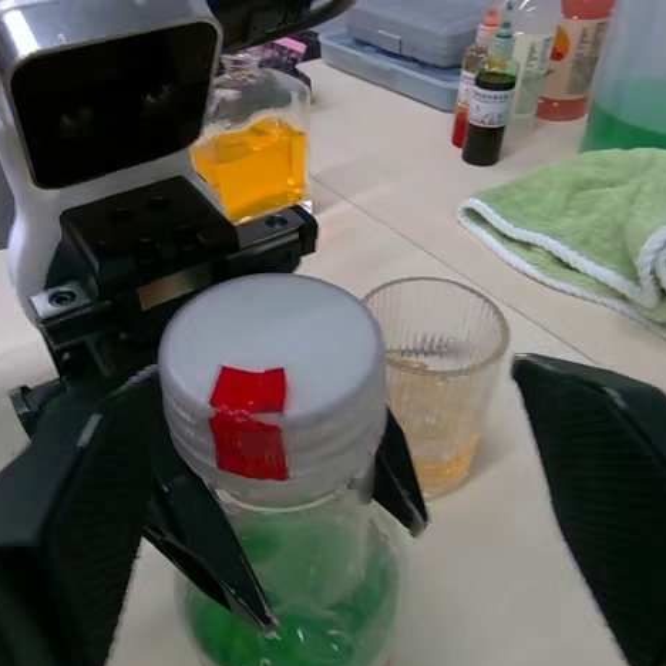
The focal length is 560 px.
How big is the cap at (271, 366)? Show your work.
Actual size ≈ 4.4 cm
Edge pixels: (267, 274), (277, 502)
Apparent size = sqrt((277 - 267)^2 + (502 - 274)^2) = 228 px
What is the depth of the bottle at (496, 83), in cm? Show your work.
Actual size ≈ 3.6 cm
Edge pixels: (475, 79), (514, 87)
Apparent size = sqrt((514 - 475)^2 + (87 - 79)^2) = 40 px
Distance = focal length * actual size / apparent size = 560 * 3.6 / 40 = 50.4 cm
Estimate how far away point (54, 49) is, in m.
0.09
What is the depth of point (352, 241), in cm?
46.4
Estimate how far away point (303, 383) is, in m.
0.09
